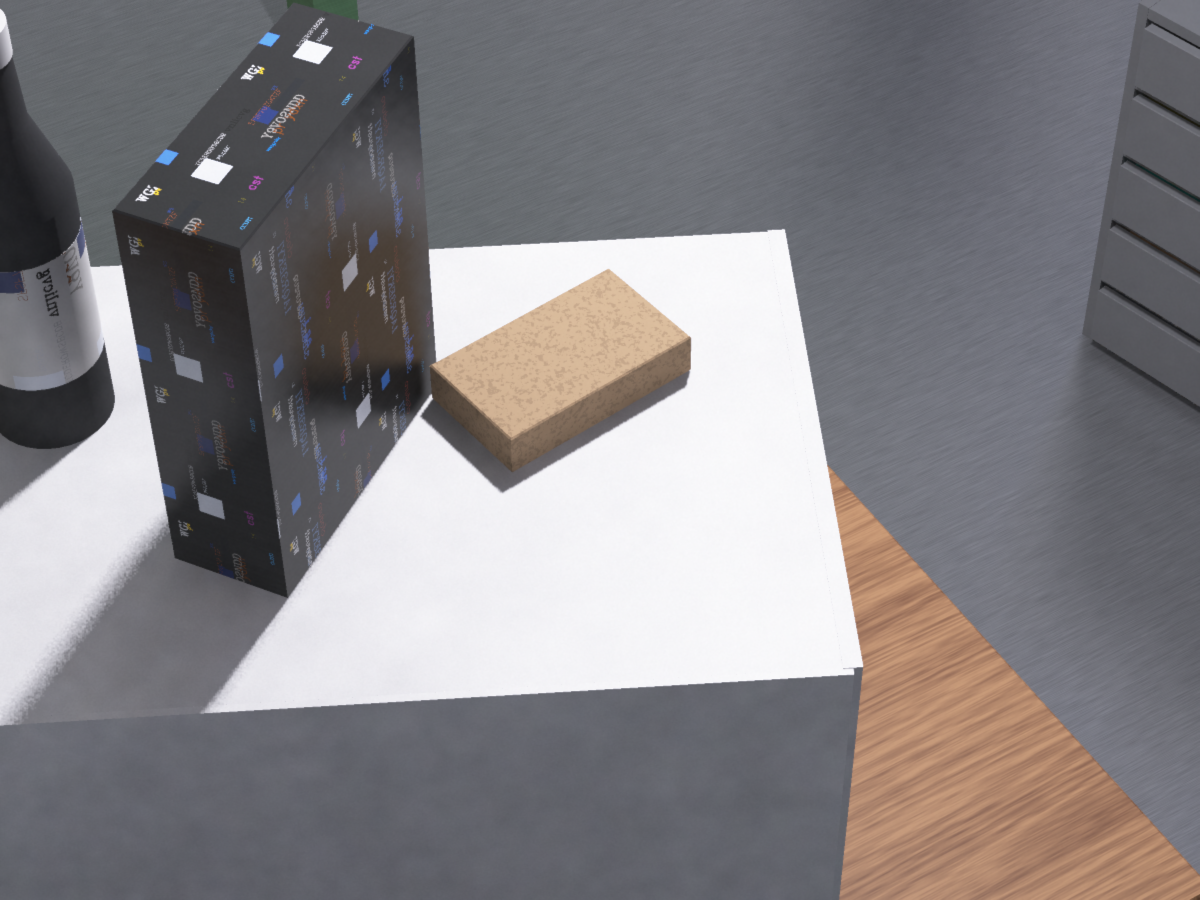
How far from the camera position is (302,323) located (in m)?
1.15

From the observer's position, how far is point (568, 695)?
1190mm

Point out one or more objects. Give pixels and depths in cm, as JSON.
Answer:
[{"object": "box", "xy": [560, 369], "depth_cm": 129.4}]

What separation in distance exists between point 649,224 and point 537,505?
186.4 centimetres

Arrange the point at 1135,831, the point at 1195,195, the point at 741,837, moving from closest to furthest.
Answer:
the point at 741,837 < the point at 1135,831 < the point at 1195,195

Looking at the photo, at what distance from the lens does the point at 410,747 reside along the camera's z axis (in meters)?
1.21

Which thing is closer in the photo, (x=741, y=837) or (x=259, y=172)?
(x=259, y=172)

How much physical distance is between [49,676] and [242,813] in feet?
0.37

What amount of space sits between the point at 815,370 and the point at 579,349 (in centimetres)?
165.2

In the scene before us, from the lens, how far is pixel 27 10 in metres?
3.39

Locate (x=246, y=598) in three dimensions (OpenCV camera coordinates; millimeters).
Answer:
(-161, 68, 1226)

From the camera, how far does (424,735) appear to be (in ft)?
3.95

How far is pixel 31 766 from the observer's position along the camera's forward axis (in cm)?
119.9

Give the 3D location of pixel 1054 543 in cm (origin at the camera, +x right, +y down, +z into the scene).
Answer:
(46.7, 9.6, 276.0)

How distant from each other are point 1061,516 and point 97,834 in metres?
1.71

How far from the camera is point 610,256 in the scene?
4.544ft

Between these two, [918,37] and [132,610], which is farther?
[918,37]

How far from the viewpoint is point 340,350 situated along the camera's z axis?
119.6cm
